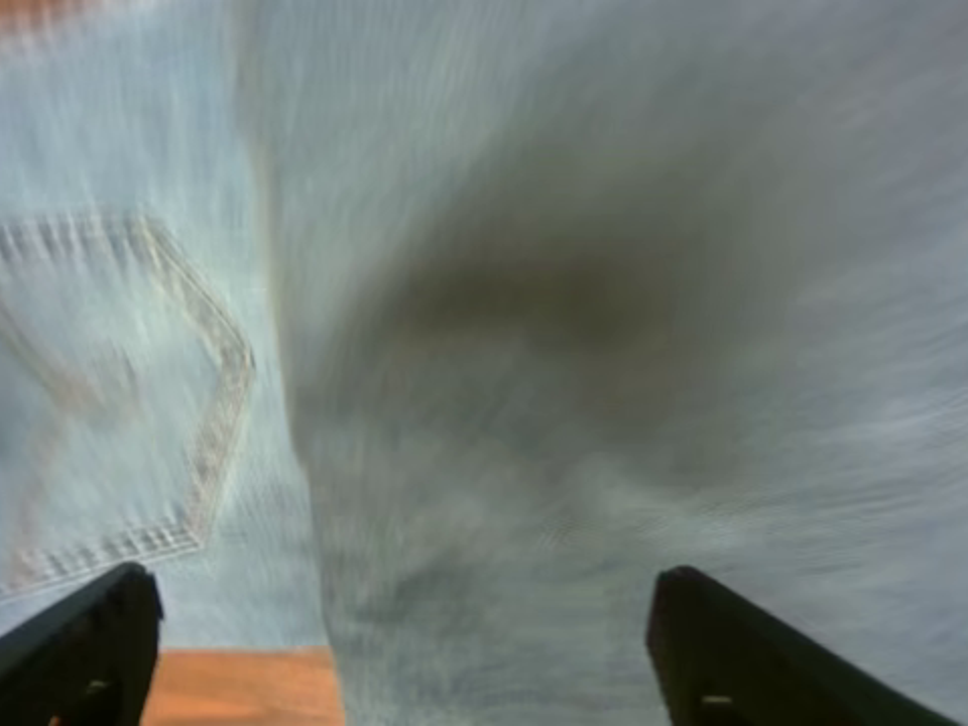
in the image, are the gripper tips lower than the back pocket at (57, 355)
yes
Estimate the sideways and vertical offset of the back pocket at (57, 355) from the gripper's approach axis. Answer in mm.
128 left / 27 down
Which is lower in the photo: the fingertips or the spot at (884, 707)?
the spot at (884, 707)
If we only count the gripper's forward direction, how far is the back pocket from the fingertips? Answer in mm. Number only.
146
